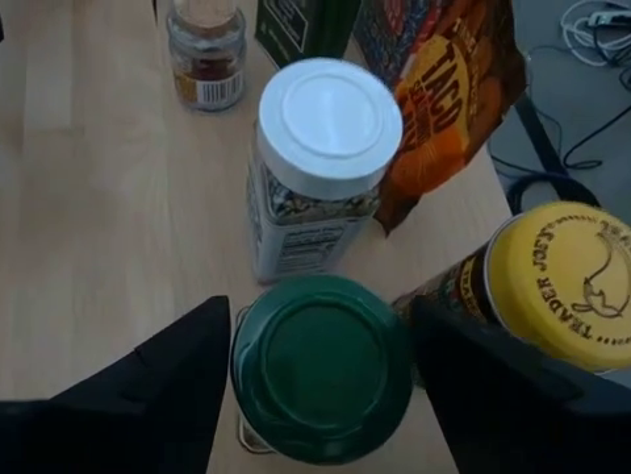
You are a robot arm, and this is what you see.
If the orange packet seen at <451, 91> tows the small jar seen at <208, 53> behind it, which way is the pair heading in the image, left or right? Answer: right
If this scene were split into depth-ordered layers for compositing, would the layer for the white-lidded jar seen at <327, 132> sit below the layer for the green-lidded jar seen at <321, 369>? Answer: yes
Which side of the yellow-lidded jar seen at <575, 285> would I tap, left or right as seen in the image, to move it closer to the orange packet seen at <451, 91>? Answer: right
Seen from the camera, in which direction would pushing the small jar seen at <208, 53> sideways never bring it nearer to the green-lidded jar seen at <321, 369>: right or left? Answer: left
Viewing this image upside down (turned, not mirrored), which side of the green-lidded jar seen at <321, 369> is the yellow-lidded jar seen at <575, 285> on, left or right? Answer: left
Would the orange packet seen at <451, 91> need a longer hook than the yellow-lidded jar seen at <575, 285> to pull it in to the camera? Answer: yes
